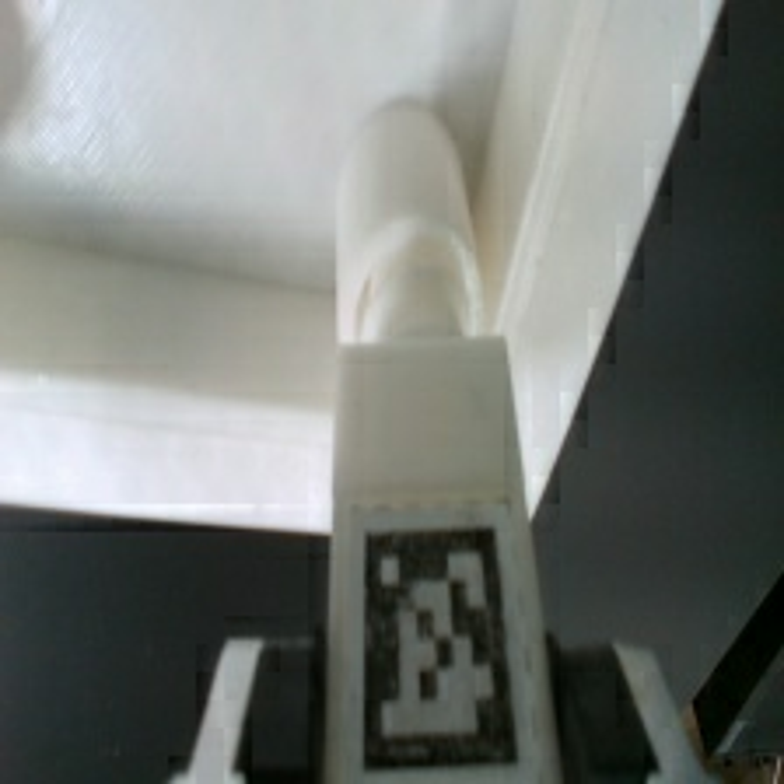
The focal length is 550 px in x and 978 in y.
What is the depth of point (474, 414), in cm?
8.1
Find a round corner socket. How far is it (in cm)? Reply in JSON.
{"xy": [411, 218], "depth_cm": 11.0}
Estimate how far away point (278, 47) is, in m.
0.122
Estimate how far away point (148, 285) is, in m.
0.137
